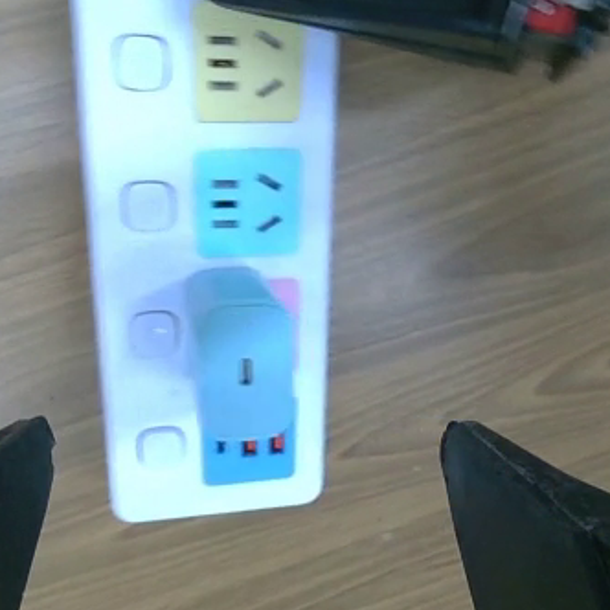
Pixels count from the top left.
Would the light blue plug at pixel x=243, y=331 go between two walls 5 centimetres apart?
Yes
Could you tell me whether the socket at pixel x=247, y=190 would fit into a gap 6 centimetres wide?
Yes
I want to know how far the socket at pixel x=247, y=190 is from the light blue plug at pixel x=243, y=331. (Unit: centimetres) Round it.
About 5 centimetres
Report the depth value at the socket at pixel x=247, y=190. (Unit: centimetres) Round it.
About 23 centimetres
